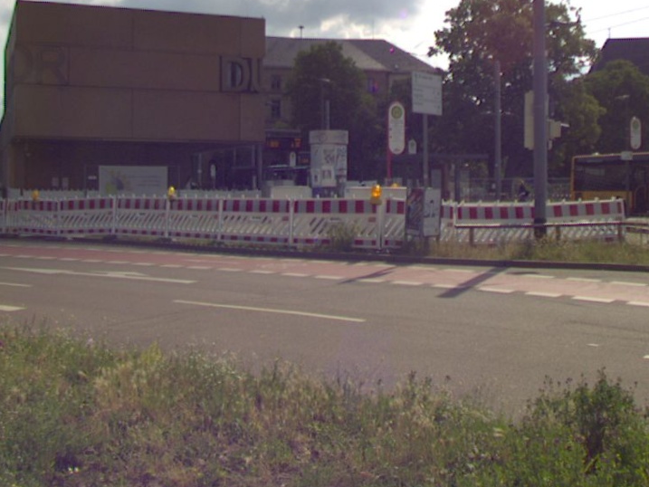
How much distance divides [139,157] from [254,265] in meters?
21.1

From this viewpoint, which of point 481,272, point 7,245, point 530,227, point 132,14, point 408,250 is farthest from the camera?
point 132,14

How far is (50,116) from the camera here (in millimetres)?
31487

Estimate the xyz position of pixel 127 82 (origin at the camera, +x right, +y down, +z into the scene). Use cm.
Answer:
(-717, -564, 3237)

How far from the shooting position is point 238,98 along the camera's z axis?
33.9m

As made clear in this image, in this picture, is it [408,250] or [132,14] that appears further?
[132,14]

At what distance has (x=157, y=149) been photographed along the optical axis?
36.7 metres

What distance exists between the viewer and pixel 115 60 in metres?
32.2

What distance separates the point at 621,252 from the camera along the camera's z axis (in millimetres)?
16866

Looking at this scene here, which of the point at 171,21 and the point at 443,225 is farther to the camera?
the point at 171,21

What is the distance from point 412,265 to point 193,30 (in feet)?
65.4

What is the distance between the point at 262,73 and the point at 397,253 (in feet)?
62.9

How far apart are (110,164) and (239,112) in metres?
5.83

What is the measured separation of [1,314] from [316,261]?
7.48 meters

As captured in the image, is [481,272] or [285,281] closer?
[285,281]

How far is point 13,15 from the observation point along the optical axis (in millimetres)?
31293

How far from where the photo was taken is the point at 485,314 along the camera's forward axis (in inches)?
414

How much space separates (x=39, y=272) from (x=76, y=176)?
809 inches

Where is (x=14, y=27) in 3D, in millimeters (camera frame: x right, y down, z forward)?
(-11128, -7484, 31832)

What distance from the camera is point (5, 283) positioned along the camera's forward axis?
14198mm

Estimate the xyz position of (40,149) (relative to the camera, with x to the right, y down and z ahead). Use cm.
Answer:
(-1105, -355, 3495)

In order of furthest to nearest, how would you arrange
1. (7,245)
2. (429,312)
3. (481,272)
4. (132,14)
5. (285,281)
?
(132,14)
(7,245)
(481,272)
(285,281)
(429,312)

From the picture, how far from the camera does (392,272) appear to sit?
48.8 ft
